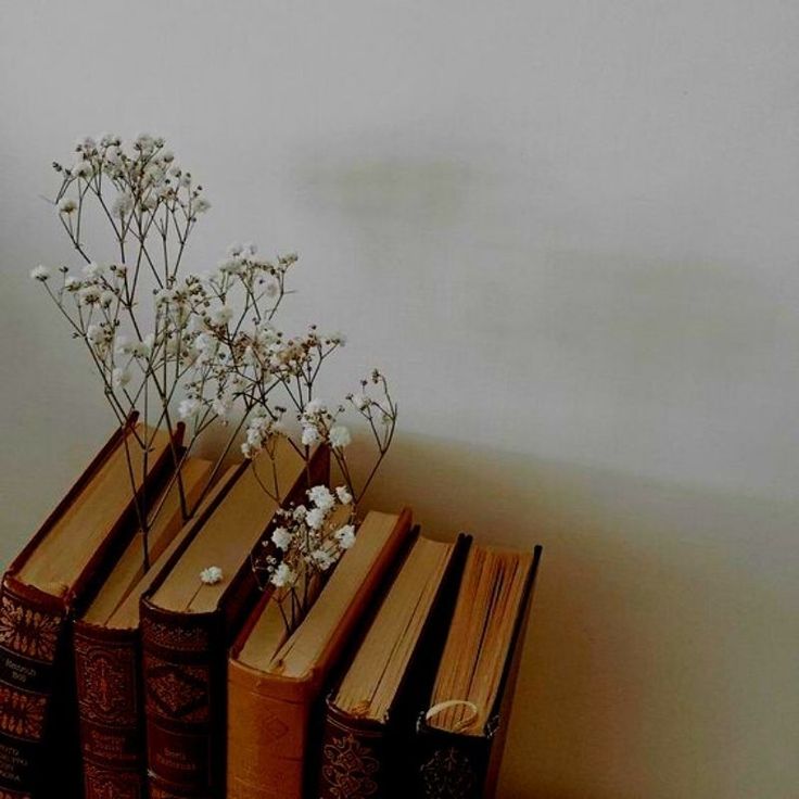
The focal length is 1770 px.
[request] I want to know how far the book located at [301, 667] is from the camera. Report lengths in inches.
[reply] About 37.7 inches
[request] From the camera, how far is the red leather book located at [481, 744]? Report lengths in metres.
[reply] About 0.933 metres
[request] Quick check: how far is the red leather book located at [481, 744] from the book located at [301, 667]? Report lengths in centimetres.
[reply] About 10.6 centimetres
